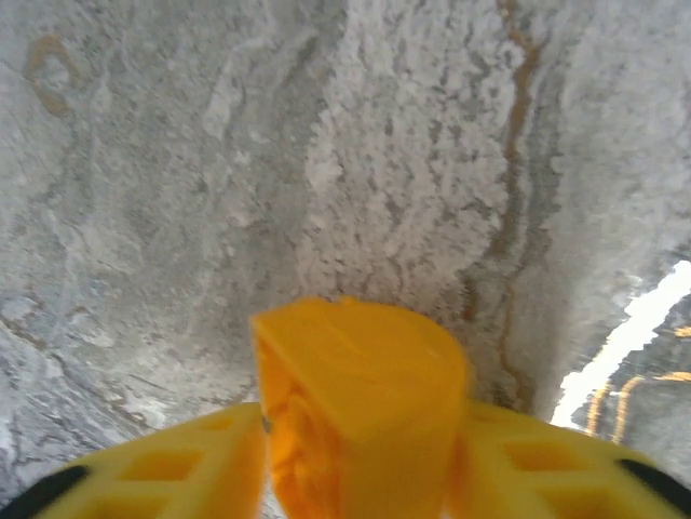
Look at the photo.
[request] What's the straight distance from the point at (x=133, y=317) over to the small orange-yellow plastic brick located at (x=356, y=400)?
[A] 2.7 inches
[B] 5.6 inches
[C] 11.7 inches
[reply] [A] 2.7 inches
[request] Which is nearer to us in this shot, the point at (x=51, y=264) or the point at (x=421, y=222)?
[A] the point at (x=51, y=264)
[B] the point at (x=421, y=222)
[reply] [B] the point at (x=421, y=222)
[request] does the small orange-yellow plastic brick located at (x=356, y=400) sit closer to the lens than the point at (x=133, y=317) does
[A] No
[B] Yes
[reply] [B] Yes
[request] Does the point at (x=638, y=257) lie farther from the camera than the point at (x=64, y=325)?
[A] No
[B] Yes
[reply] [A] No
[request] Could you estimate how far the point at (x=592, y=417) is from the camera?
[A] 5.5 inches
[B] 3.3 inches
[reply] [B] 3.3 inches
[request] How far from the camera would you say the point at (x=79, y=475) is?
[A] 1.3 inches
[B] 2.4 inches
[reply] [B] 2.4 inches
